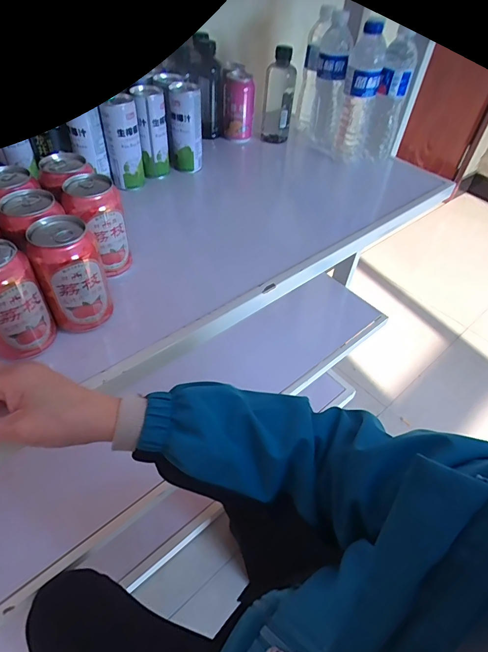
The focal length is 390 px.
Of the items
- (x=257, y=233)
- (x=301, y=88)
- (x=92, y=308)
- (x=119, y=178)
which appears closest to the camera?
(x=92, y=308)

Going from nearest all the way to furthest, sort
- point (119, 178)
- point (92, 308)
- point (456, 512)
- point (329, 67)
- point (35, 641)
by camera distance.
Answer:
1. point (456, 512)
2. point (92, 308)
3. point (35, 641)
4. point (119, 178)
5. point (329, 67)

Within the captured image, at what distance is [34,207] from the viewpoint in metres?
0.41

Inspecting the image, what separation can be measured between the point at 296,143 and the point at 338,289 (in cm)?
42.5

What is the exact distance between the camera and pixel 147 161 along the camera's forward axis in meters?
0.67

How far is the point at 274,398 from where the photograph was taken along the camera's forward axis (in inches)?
15.20

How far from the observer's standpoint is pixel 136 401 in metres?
0.34

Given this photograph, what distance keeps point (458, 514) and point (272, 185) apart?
2.885 feet

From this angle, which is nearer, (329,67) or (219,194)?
(329,67)

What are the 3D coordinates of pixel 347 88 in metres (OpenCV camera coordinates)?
(0.192, -0.438, 0.714)

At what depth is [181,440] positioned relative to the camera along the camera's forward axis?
0.33m

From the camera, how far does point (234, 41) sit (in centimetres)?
90.7

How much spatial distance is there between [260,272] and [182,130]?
1.589 ft

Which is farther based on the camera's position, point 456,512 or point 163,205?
point 163,205

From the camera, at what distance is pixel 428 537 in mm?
155

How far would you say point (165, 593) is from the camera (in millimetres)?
889

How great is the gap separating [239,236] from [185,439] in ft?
2.46

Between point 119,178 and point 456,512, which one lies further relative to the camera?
point 119,178

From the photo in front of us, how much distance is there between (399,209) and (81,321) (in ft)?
2.63

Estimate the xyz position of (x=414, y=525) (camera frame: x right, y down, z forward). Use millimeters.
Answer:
(70, 81, 158)

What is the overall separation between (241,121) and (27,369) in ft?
2.29

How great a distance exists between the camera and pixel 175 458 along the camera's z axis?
0.33 m

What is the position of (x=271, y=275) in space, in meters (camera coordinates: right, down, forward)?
(0.078, -0.145, 1.101)
